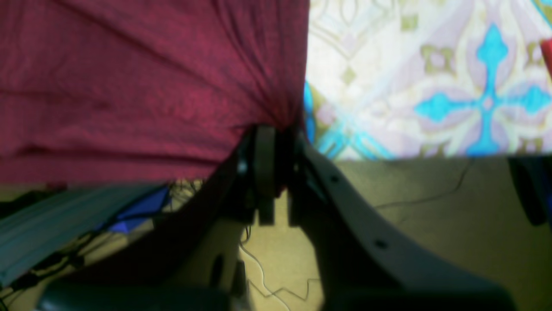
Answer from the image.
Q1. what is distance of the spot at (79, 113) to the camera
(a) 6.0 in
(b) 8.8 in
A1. a

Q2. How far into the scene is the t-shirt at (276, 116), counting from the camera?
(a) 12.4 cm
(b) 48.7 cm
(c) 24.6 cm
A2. a

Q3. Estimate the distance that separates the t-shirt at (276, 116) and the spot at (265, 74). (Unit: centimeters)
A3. 2.1 cm

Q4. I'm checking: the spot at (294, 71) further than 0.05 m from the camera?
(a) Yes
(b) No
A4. a

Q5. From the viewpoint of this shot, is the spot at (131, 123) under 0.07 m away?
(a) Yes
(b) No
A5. b

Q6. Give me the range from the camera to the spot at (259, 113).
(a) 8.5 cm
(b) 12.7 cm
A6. b

